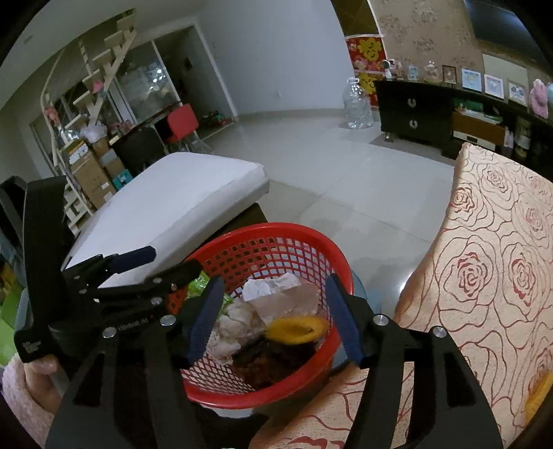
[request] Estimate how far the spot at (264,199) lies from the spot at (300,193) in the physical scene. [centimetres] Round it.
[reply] Estimated: 21 cm.
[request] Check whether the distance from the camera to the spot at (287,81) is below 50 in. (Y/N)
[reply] N
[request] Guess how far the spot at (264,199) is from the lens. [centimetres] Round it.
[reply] Roughly 120 cm from the viewpoint.
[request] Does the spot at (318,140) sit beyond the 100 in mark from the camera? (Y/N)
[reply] N
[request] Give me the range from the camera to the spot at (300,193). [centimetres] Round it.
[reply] Maybe 112 cm.
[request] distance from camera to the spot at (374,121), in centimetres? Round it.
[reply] Approximately 155 cm.
